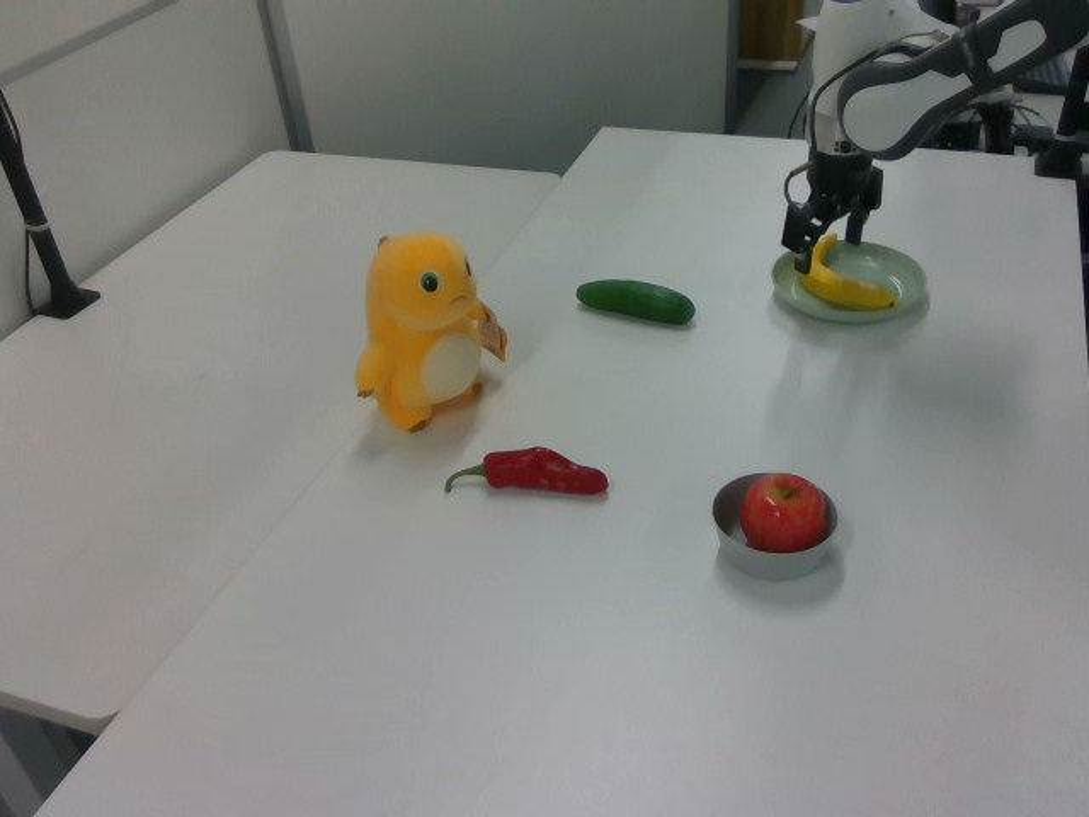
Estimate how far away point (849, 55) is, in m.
1.121
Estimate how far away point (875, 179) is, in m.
1.300
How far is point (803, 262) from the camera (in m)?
1.313
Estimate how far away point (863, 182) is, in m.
1.242
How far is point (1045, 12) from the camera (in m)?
0.917
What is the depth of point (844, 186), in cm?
123.7
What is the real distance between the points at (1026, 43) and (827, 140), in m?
0.283
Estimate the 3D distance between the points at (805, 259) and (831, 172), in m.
0.122
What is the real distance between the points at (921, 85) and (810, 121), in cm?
20.8
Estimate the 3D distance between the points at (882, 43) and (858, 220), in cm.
27.5
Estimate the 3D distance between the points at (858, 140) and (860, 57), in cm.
11.4
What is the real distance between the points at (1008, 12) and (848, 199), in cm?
36.6
